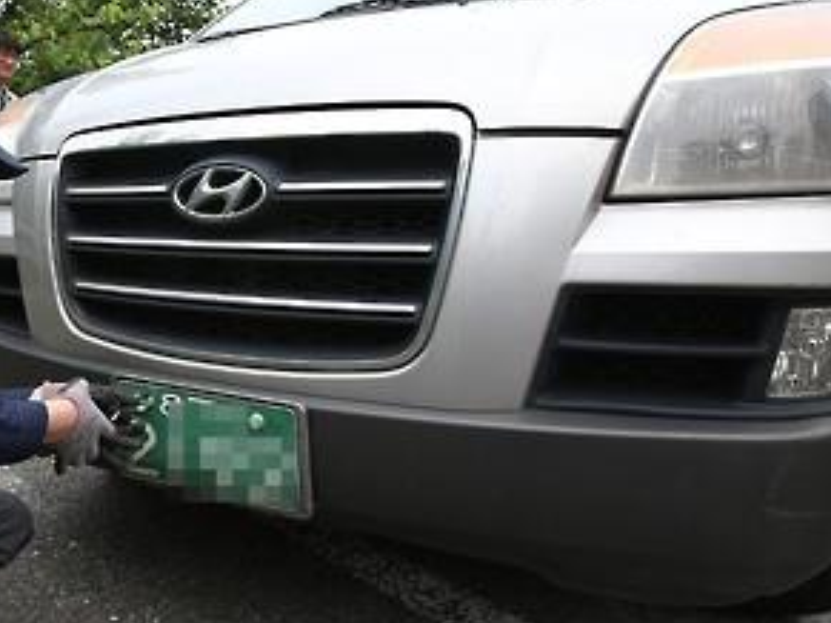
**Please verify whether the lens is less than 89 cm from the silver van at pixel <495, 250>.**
Nope.

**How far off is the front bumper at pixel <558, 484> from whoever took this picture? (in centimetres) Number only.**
162.1

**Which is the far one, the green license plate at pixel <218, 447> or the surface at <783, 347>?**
green license plate at pixel <218, 447>

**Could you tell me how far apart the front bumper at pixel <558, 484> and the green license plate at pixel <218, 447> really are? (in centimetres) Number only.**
58.6

